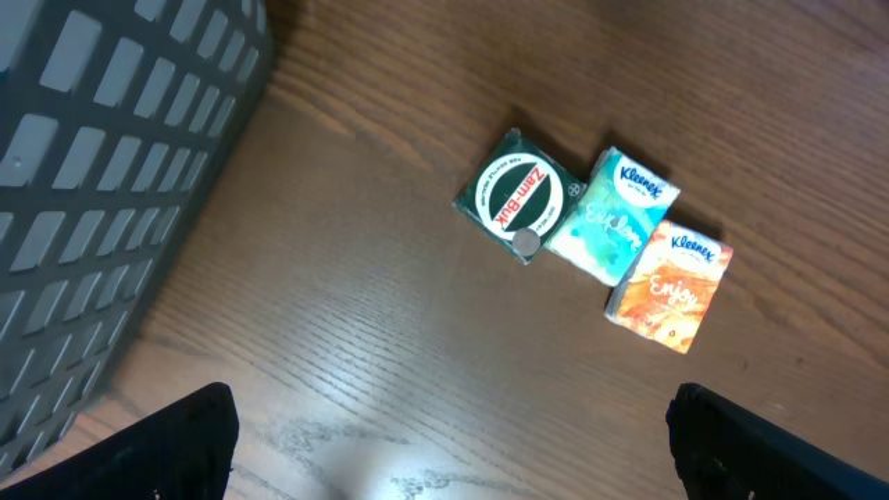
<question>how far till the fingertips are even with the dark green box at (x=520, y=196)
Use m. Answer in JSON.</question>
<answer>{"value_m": 0.200}</answer>
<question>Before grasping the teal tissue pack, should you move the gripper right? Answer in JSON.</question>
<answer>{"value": true}</answer>
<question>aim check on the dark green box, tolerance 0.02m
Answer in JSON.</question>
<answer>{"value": false}</answer>
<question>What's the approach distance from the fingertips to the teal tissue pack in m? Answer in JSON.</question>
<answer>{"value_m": 0.185}</answer>
